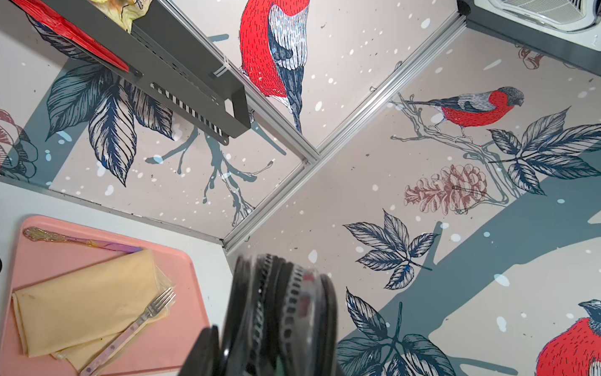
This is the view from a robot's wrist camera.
Which of the spot at pixel (467,146) and the case @ (275,348) is at the greater distance from the camera? Answer in a sentence.
Between the spot at pixel (467,146) and the case @ (275,348), the more distant from the lens is the spot at pixel (467,146).
dist the spot at pixel (72,140) to the spot at pixel (467,146)? [centimeters] Roughly is fine. Answer in a sentence.
The distance from the spot at pixel (72,140) to the spot at pixel (467,146) is 88 cm.
What's the distance to the spot at pixel (441,45) from the camera position? [centimeters] Roughly is fine. Answer in a sentence.
From the lens, the spot at pixel (441,45) is about 85 cm away.
Find the distance between the spot at pixel (242,91) and the camera. [centimeters] Roughly is fine. Answer in a sentence.
The camera's distance to the spot at pixel (242,91) comes out to 57 cm.
Is the spot at pixel (297,238) further away from the camera than the spot at pixel (162,335)? (yes/no)
yes
What's farther from the viewpoint: the spot at pixel (72,140) or the spot at pixel (262,223)? Answer in a sentence.
Between the spot at pixel (72,140) and the spot at pixel (262,223), the one lying at greater depth is the spot at pixel (262,223).
I want to know how far the spot at pixel (297,238) is from the case @ (275,348). [centimeters] Roughly is fine. Answer in a sentence.
The direct distance between the spot at pixel (297,238) and the case @ (275,348) works out to 82 cm.
